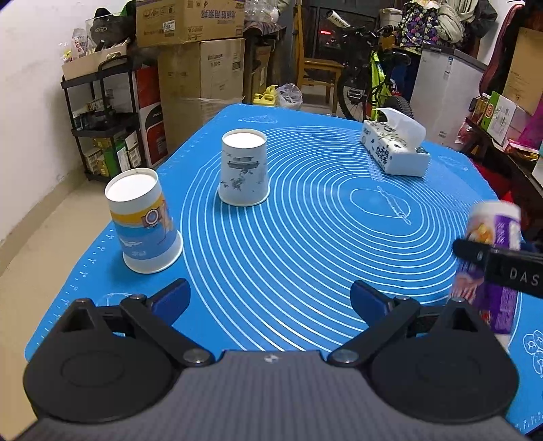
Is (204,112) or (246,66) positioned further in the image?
(246,66)

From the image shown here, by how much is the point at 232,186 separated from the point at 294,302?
0.153 meters

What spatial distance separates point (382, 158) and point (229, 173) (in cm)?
27.5

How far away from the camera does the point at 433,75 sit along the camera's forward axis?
4.018 feet

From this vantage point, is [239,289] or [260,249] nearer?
[239,289]

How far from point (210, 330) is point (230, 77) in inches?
45.99

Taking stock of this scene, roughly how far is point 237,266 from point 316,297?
0.082m

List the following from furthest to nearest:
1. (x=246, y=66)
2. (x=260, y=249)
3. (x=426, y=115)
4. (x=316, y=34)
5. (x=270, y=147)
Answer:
1. (x=316, y=34)
2. (x=426, y=115)
3. (x=246, y=66)
4. (x=270, y=147)
5. (x=260, y=249)

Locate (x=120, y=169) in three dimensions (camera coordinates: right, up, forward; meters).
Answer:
(-0.673, 0.230, 0.968)

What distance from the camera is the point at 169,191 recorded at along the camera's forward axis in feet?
1.062

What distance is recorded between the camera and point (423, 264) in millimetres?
259

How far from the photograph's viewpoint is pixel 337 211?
318 mm

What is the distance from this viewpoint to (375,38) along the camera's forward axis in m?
1.117

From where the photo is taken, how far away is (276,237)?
0.277 m

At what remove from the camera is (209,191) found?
329 mm

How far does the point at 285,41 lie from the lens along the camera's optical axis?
5.608 feet

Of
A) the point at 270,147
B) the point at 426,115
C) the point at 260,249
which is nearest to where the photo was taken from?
the point at 260,249

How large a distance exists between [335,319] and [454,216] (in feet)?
0.940

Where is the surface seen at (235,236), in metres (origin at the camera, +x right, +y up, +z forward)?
(-0.039, -0.017, 0.274)

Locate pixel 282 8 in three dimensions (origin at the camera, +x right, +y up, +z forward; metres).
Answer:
(0.081, 1.544, 1.361)

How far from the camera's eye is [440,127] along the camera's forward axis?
123.9 centimetres

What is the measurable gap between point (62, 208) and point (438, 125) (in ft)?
7.036

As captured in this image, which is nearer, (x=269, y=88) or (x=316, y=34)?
(x=269, y=88)
